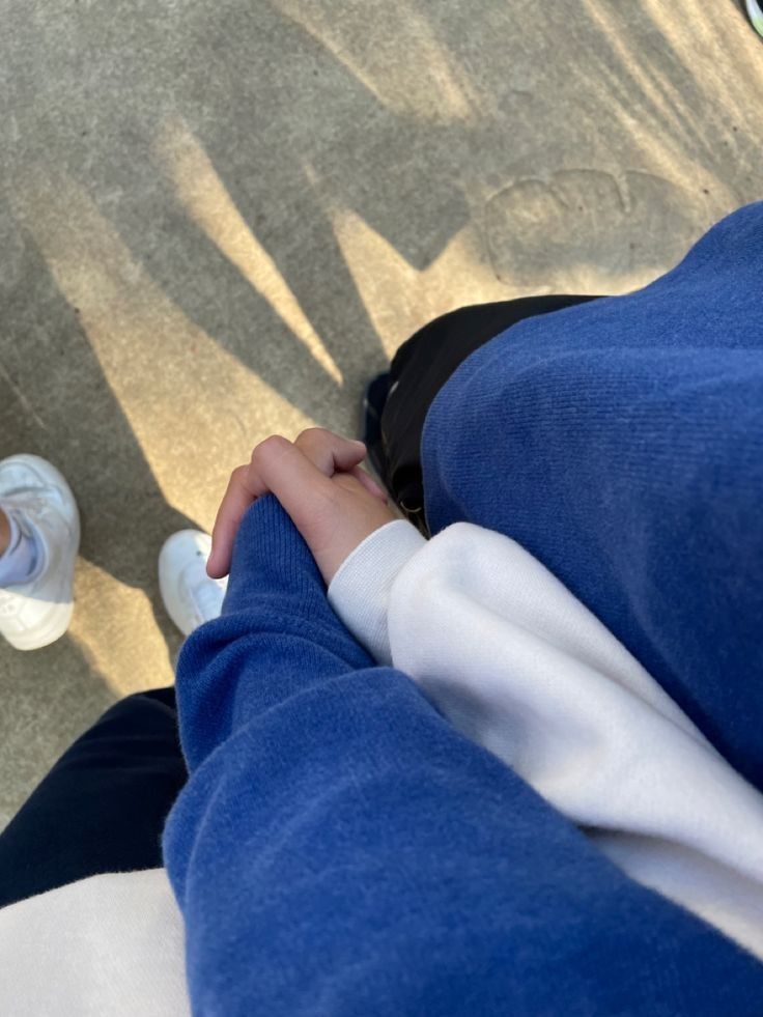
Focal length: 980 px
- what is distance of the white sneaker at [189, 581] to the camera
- Estimated at 103.7 cm.
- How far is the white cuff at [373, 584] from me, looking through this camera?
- The depth is 64.0 cm.
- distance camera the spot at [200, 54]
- Looks like 114.9 cm.
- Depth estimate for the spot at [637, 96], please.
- Looks like 126.7 cm.
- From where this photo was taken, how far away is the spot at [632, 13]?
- Roughly 129.1 cm from the viewpoint.
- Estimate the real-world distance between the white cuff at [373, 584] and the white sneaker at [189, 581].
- Approximately 44.5 cm.
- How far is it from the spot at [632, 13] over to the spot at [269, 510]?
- Around 97.3 cm.
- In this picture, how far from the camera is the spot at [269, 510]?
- The depth is 69.9 cm.
